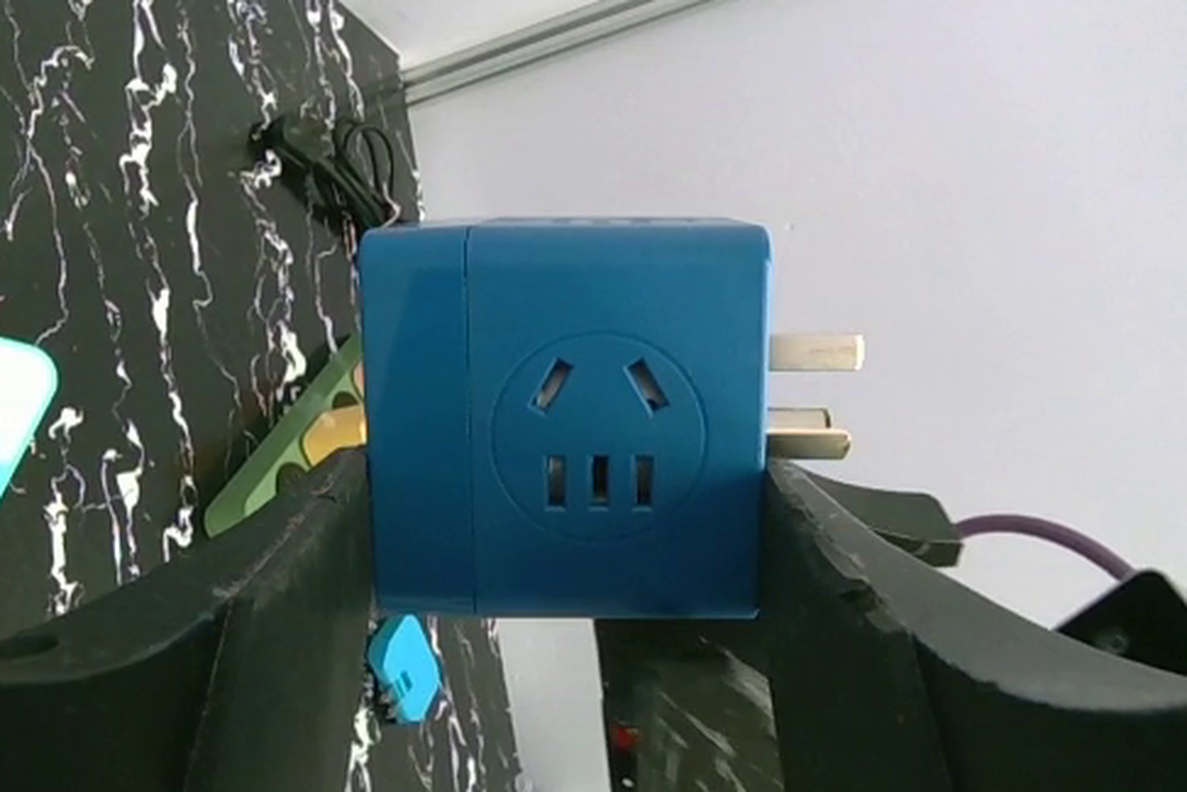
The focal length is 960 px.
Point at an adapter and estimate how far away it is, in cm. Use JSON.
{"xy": [567, 411], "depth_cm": 13.1}
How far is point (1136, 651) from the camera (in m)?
0.234
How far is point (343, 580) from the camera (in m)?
0.114
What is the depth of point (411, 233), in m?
0.131
